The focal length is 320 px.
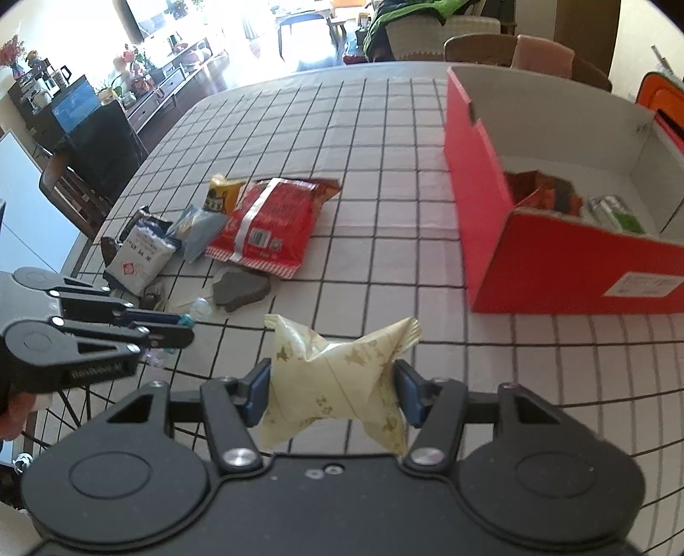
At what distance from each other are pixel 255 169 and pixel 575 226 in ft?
1.123

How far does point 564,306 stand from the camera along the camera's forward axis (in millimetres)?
194

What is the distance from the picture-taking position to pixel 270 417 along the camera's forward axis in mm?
120

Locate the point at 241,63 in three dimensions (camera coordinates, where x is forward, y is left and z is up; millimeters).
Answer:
(2948, 1118, 2706)

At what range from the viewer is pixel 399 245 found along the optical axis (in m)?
0.268

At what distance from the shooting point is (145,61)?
6.761 feet

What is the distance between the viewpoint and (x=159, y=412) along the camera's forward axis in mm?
67

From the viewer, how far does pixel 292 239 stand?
0.261m

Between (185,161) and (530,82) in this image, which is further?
(185,161)

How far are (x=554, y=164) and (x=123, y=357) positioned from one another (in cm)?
44.0

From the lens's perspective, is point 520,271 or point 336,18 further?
point 336,18

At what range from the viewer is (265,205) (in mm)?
278

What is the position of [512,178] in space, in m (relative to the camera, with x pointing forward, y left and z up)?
(0.250, -0.165, 0.105)

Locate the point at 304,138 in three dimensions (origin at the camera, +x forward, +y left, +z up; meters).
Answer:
(0.377, 0.041, 0.197)

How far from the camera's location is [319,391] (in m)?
0.115

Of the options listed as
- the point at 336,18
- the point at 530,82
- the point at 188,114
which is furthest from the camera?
the point at 336,18

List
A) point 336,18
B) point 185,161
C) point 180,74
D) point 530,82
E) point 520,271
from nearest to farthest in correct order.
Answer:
point 520,271
point 530,82
point 185,161
point 180,74
point 336,18

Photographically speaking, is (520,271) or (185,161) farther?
(185,161)

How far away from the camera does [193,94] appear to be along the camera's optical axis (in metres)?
2.625

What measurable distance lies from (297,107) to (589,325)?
47.1cm

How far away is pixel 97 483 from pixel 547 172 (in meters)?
0.409

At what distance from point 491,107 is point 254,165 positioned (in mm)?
285

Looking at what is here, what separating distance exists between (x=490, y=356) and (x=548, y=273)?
0.075 m
